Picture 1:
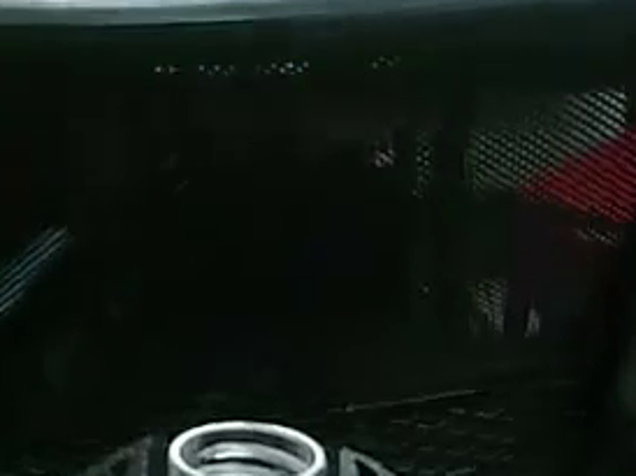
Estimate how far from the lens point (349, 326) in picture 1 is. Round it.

24 inches

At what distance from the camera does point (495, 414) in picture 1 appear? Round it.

25 inches

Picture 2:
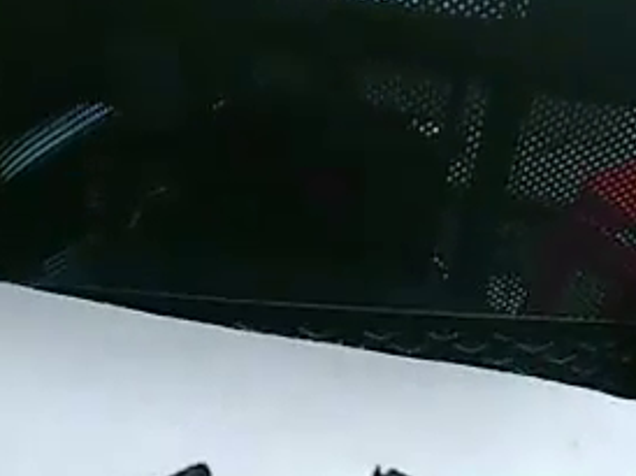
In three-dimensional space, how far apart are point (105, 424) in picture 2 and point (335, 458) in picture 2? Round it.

3 inches

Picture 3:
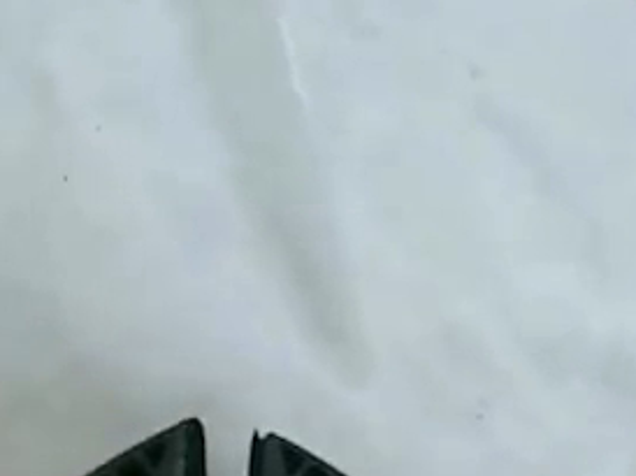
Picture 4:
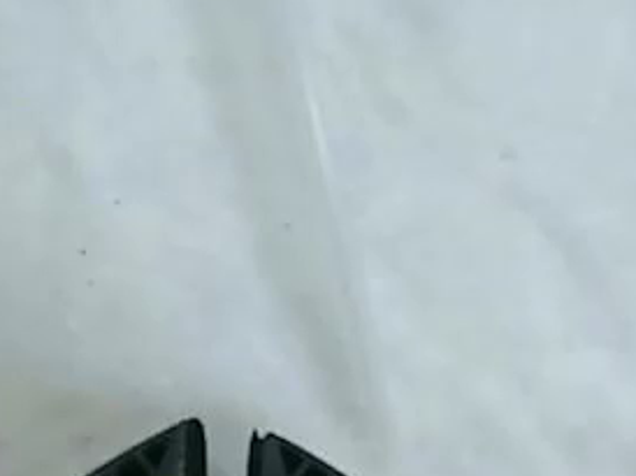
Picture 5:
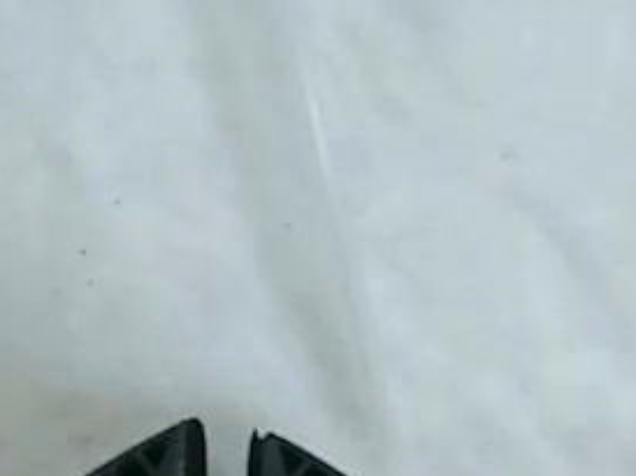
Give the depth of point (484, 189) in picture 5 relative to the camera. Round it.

5 inches

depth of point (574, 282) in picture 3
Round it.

5 inches

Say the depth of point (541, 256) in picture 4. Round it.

5 inches

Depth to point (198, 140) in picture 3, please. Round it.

5 inches

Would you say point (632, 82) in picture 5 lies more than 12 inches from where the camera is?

No

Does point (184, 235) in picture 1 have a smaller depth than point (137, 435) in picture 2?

No

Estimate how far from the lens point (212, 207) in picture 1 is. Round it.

22 inches

